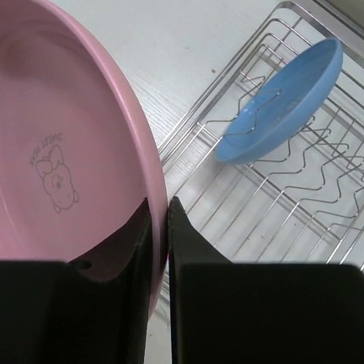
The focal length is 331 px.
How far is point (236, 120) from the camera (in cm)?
50.0
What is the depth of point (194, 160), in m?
0.503
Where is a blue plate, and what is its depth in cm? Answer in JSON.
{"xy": [286, 99], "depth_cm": 40.9}
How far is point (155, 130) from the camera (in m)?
0.502
